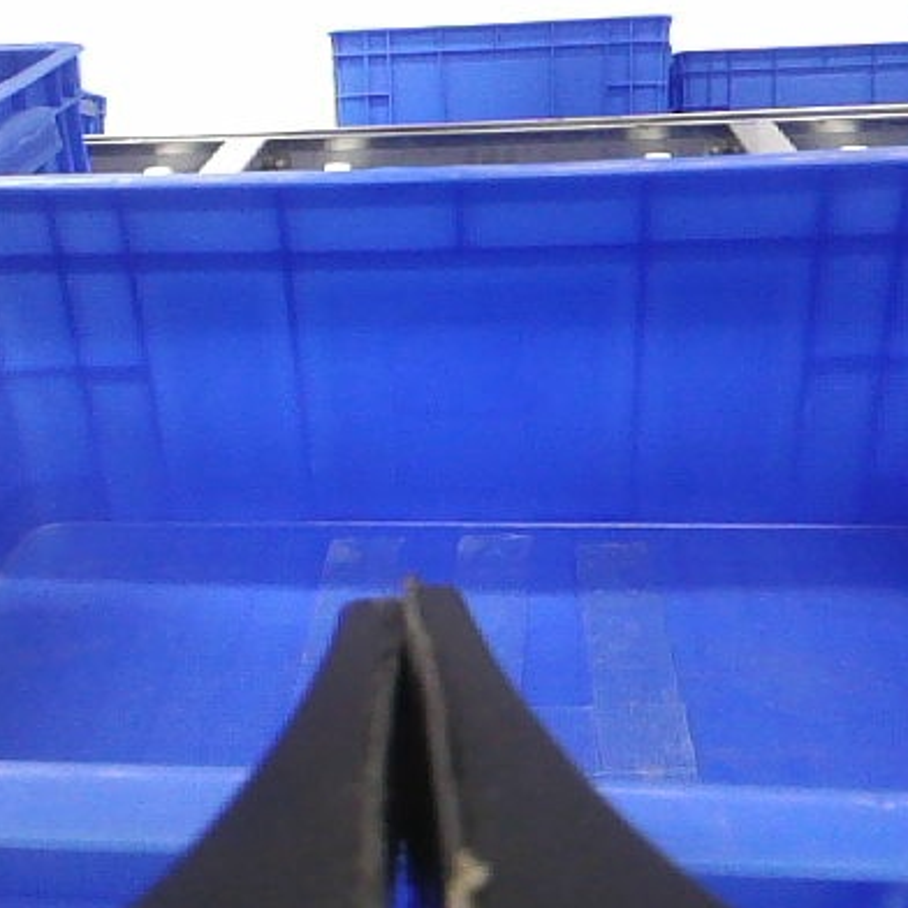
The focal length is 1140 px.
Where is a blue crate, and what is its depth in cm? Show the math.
Position in the image: (577, 68)
Endpoints: (336, 80), (669, 63)
Size in the image = √((669 − 336)² + (80 − 63)²) = 333 px
Actual size ≈ 42.1 cm
Depth = focal length × actual size ÷ size in the image = 1140 × 42.1 ÷ 333 = 144.1 cm
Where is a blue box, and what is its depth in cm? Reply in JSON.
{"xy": [15, 98], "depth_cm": 65.6}
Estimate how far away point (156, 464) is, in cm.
50.2
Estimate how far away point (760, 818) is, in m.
0.155
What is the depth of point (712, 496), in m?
0.482
